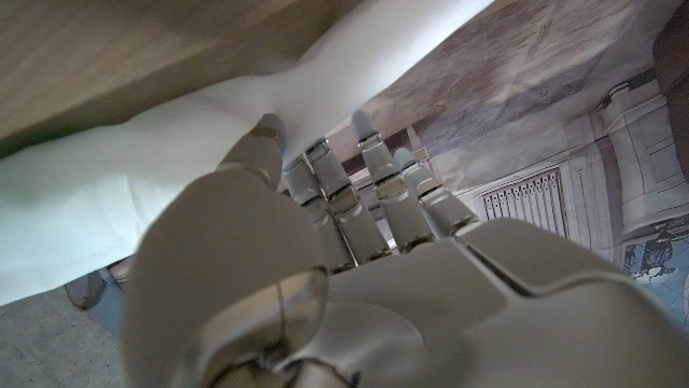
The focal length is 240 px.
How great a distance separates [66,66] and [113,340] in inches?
37.40

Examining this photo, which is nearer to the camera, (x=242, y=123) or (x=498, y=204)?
(x=242, y=123)

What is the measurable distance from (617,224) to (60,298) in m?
1.330

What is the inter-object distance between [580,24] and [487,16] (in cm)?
15.9

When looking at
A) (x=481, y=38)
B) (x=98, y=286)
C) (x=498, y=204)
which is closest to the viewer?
(x=481, y=38)

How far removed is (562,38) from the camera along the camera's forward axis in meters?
0.431

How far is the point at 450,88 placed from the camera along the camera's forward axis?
1.532 ft

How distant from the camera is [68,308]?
0.648 meters

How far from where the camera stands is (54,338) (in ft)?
1.996

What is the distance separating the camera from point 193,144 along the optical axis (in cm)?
14.3

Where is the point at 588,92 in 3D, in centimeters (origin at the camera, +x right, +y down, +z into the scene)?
(45.8, -18.2, 44.0)

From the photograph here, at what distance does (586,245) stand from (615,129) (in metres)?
0.216

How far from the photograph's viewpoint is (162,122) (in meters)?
0.144

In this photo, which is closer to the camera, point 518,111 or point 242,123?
point 242,123

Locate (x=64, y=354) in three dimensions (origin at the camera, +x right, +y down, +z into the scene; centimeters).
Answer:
(-70.5, 36.2, 61.5)

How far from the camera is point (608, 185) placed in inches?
18.29

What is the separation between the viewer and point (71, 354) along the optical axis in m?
0.629

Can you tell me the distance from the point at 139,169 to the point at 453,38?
20.98 inches

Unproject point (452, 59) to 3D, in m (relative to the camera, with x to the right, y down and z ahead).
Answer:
(0.219, -0.248, 0.461)

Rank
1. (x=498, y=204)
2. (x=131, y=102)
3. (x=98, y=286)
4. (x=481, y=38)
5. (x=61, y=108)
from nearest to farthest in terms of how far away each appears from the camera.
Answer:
(x=61, y=108) < (x=131, y=102) < (x=481, y=38) < (x=498, y=204) < (x=98, y=286)

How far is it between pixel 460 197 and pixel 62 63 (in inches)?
21.55

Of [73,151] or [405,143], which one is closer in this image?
[73,151]

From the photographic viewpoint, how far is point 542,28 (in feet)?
1.421
